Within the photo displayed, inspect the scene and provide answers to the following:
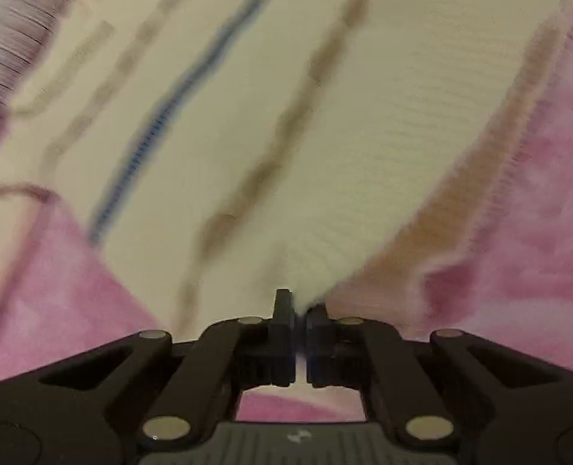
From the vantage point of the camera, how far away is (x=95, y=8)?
1.437ft

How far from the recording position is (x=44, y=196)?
1.116ft

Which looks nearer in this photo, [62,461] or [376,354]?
[62,461]

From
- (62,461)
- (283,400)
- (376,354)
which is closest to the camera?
(62,461)

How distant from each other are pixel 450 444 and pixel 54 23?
641 millimetres

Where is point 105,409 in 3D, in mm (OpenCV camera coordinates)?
(-30, 30, 67)

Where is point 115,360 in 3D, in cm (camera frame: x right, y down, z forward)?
(-3.6, 2.8, 8.9)

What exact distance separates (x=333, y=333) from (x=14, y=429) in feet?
0.253

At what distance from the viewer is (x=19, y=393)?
6.6cm

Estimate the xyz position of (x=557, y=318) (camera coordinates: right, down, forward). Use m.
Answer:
(0.083, 0.028, 0.121)

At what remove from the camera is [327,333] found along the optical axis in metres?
0.111

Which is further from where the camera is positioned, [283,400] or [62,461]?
[283,400]

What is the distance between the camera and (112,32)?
0.379 metres

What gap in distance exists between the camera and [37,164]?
0.364 m

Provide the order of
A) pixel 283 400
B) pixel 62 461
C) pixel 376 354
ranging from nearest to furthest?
pixel 62 461 → pixel 376 354 → pixel 283 400

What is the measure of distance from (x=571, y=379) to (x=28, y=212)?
394 millimetres

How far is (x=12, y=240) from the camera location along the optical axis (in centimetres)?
35.0

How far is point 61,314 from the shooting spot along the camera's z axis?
26.7cm

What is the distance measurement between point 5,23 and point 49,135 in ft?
0.942

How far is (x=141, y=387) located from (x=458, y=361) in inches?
2.41

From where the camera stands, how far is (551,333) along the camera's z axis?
12.1 centimetres

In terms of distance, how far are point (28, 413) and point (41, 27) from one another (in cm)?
63.9

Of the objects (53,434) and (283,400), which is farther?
(283,400)
